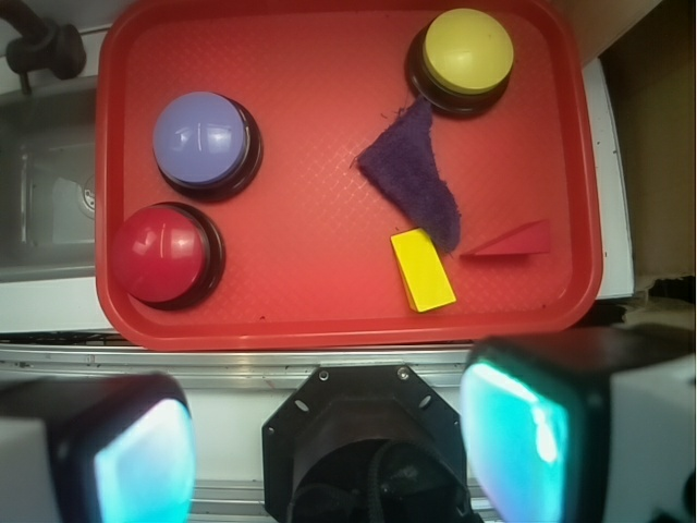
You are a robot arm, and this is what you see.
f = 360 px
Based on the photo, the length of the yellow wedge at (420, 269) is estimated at 6.4 centimeters.
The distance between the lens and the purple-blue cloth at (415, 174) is 27.6 centimeters.
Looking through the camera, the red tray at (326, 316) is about 28.6 centimeters away.
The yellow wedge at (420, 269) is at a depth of 27.6 centimeters.
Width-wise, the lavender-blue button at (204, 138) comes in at 7.2 centimeters.
